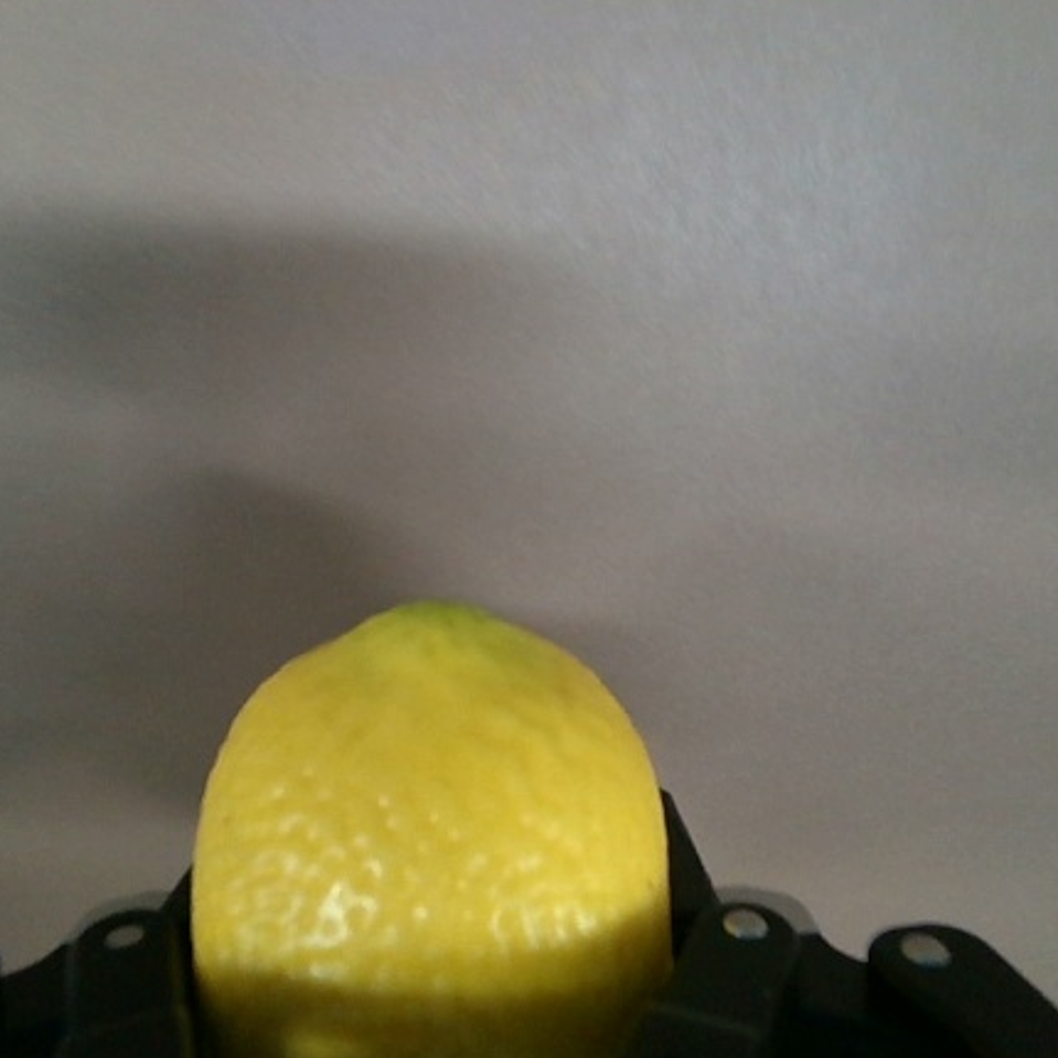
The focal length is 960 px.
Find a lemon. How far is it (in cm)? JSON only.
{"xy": [429, 869], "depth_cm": 9.9}
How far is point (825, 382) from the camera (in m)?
0.204
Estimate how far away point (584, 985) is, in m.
0.100
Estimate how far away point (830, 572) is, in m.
0.214
